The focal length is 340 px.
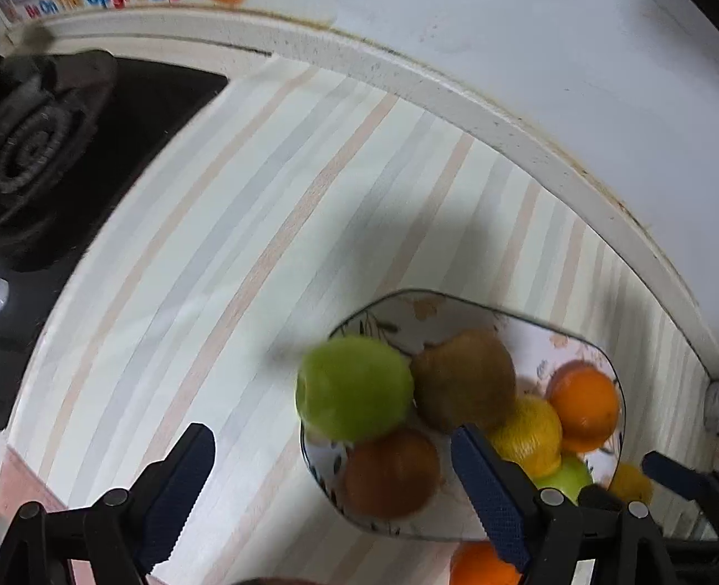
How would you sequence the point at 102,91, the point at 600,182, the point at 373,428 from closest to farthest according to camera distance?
the point at 373,428 → the point at 102,91 → the point at 600,182

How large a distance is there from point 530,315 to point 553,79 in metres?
0.203

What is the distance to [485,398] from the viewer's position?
16.5 cm

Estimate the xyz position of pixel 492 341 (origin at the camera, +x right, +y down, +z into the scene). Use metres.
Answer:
(0.074, 0.025, 0.178)

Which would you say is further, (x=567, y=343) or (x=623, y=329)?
(x=623, y=329)

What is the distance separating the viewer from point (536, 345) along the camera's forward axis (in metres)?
0.232

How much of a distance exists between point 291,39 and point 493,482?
0.383 m

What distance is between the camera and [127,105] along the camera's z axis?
9.93 inches

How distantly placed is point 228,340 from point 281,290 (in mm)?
50

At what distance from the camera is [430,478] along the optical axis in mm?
158

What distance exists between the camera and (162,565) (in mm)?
160

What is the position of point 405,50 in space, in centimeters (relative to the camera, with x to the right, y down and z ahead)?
(4.7, -22.5, 25.6)

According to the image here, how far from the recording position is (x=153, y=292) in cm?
21.5

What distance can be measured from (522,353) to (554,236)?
5.11 inches

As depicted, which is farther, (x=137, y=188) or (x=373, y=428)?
(x=137, y=188)

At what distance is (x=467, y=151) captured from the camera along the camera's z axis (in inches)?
11.53

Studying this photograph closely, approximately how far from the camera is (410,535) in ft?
0.570

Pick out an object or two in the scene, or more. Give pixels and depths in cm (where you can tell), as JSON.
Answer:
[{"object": "rim apple", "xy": [354, 388], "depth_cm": 15.2}, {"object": "raised white ledge", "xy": [495, 116], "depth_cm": 26.4}, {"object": "black gas stove", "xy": [24, 144]}]
